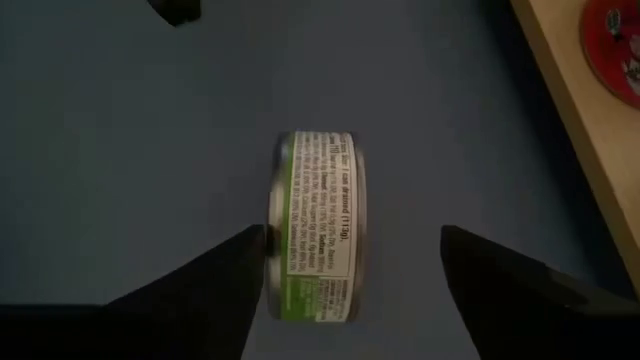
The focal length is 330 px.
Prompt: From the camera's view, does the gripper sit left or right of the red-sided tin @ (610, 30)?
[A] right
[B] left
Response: B

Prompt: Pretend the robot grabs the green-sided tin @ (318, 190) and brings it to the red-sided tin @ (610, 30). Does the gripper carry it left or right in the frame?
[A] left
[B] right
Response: B

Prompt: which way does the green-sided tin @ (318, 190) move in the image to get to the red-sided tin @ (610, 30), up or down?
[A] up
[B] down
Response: A

